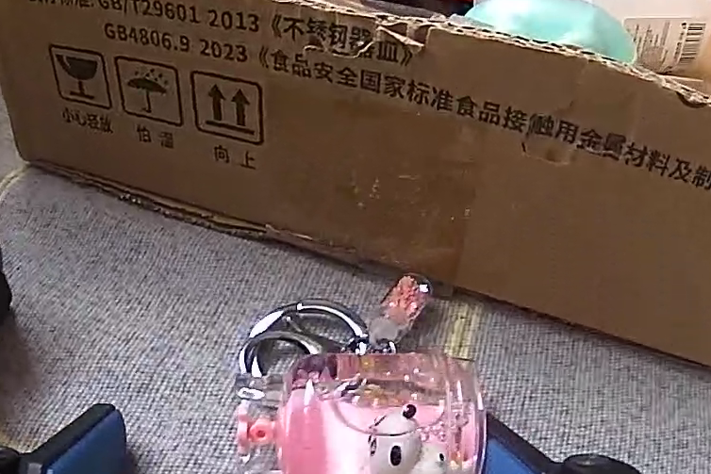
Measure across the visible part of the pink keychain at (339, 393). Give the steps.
True size ≈ 4.5 cm
Endpoints: (239, 397), (478, 389)
Apparent size = sqrt((478 - 239)^2 + (397 - 389)^2) = 239 px
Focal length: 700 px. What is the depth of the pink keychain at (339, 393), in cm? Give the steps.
Depth = focal length * true size / apparent size = 700 * 4.5 / 239 = 13.2 cm
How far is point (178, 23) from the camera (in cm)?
16.3
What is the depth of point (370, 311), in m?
0.187
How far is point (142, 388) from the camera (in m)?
0.168
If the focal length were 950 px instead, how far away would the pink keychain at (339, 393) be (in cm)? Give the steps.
Depth = focal length * true size / apparent size = 950 * 4.5 / 239 = 17.9 cm
